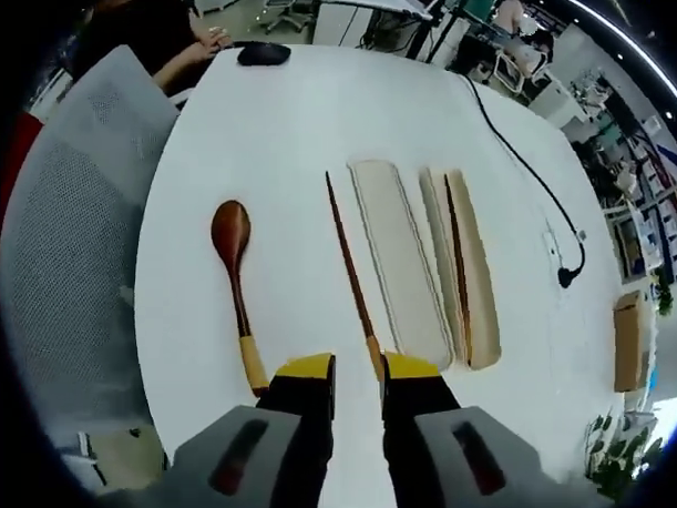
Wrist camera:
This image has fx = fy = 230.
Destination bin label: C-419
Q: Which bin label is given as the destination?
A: The destination bin label is C-419.
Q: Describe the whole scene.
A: A gripper with yellow-tipped fingers reaches over a white table that holds a brown spoon, a dark stick in the open, and a long pale case in two parts with another dark stick in it. A black cable lies on the table, and a mesh-backed chair stands beside it. A person's arm, shelves and greenery can be seen around the edges of the room.
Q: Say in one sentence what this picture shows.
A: A gripper hovers over a white table with a spoon, thin dark sticks and a long pale case laid out on it.
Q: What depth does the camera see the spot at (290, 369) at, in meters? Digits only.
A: 0.089
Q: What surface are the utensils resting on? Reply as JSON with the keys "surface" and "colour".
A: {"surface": "table", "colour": "white"}
